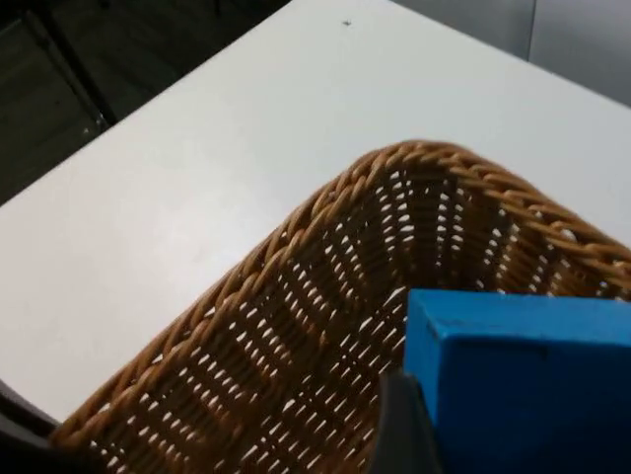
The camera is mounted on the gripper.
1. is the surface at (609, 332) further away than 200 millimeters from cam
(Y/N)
N
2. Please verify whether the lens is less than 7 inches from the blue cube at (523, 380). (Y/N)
Y
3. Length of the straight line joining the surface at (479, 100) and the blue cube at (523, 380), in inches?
19.5 inches
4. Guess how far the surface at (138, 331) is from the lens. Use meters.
0.470 meters
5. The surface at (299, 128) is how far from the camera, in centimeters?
56.8 centimeters
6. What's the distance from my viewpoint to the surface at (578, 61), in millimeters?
594 millimeters
